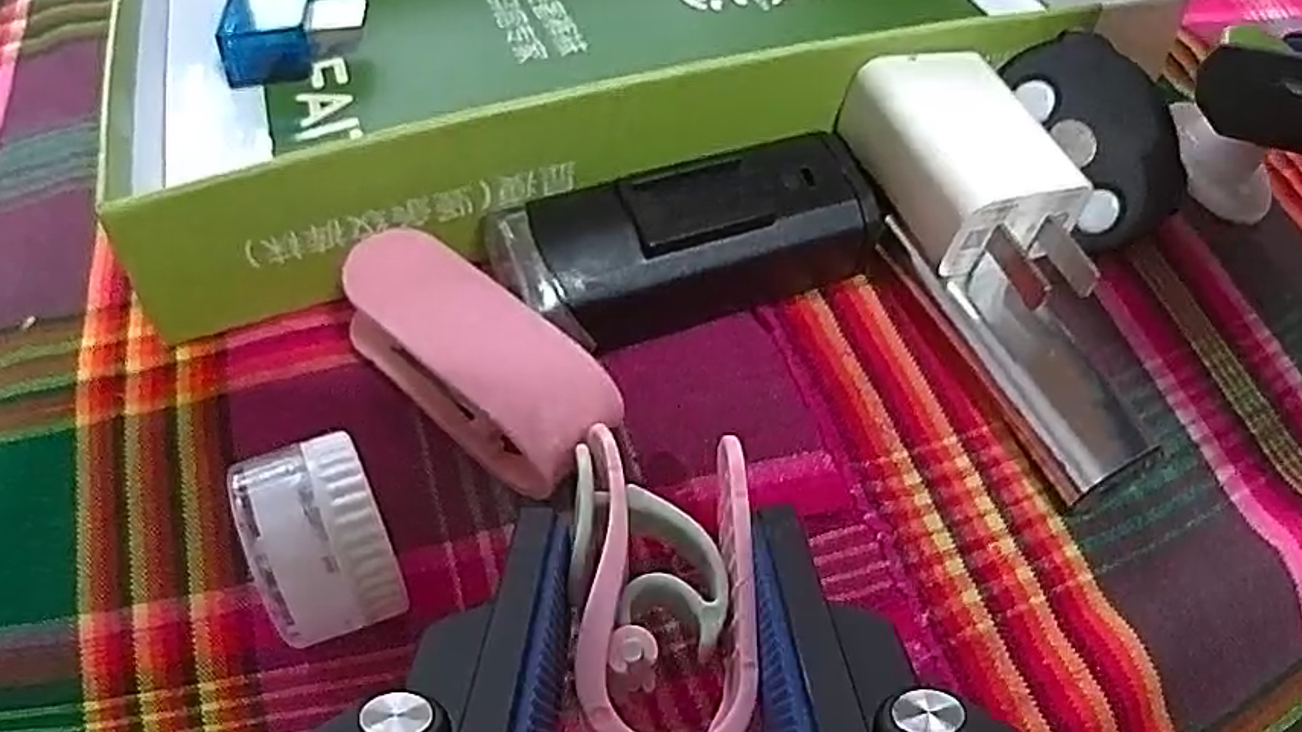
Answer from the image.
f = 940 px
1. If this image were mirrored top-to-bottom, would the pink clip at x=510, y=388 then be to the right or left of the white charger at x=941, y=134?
left
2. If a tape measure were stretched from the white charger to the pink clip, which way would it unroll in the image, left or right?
left
